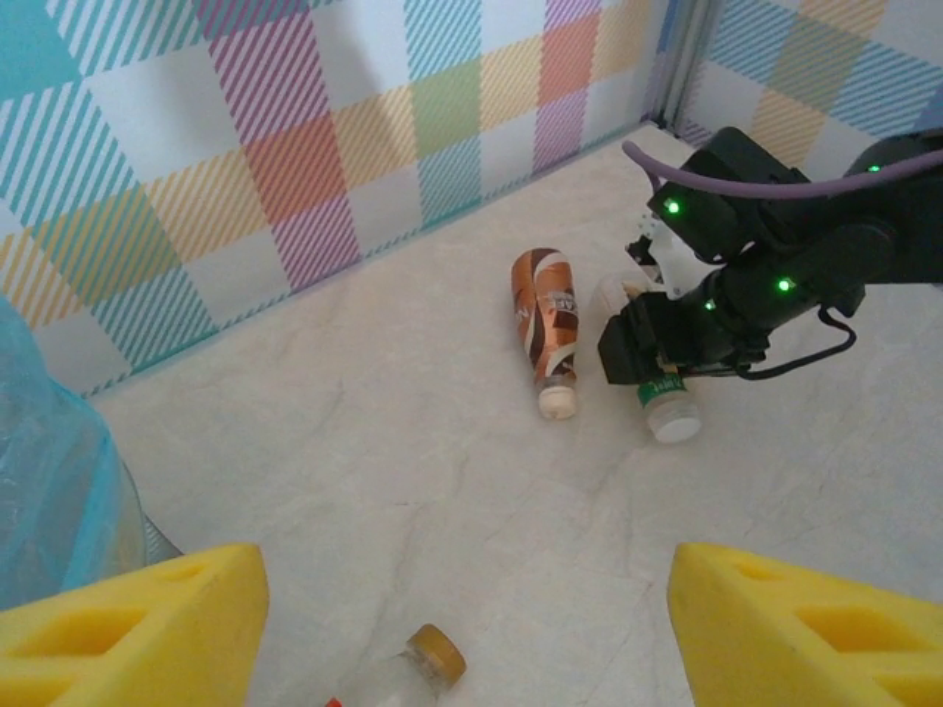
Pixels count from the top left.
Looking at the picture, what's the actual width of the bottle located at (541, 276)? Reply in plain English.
The bottle located at (541, 276) measures 52 millimetres across.
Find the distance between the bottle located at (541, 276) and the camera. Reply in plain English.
The bottle located at (541, 276) sits 544 millimetres from the camera.
